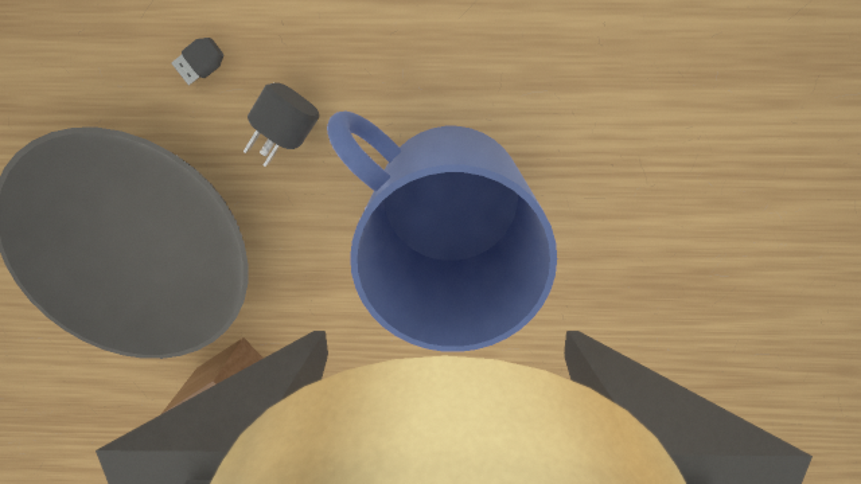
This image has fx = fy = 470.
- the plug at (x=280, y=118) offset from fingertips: 8.7 centimetres to the left, 4.7 centimetres up, 13.2 centimetres forward
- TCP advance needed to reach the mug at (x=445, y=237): 15.9 centimetres
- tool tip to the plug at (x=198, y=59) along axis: 15.5 centimetres
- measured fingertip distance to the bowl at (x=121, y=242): 26.7 centimetres
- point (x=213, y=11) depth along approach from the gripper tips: 16.4 centimetres
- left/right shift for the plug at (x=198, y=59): 13.6 centimetres to the left
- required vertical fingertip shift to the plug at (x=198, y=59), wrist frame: 7.5 centimetres up
